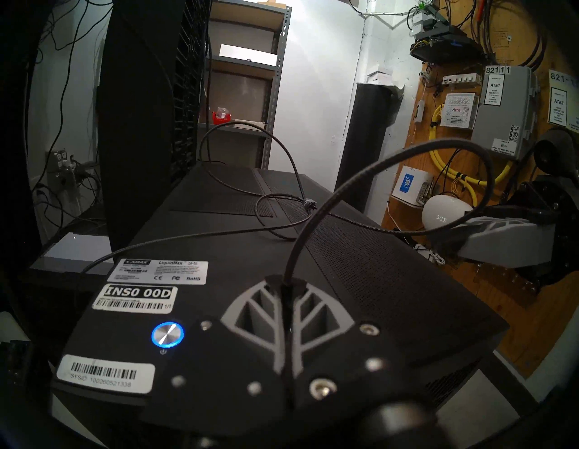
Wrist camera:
Who's farther from the camera here, pixel (x=299, y=154) or pixel (x=248, y=19)?
Answer: pixel (x=299, y=154)
Depth estimate for pixel (x=113, y=307), please. I need it in centimeters.
Answer: 11.8
Between pixel (x=489, y=113) and pixel (x=355, y=155), which is at greater depth?
Answer: pixel (x=355, y=155)
So how far away from us is pixel (x=439, y=265) in this picture in centimeters?
Answer: 106.6
Compute the norm of the vector from pixel (x=439, y=265) to pixel (x=248, y=19). I need it in centimeters.
Answer: 184.1
From the camera, how far is pixel (x=166, y=90) in centimeters?
Answer: 34.1
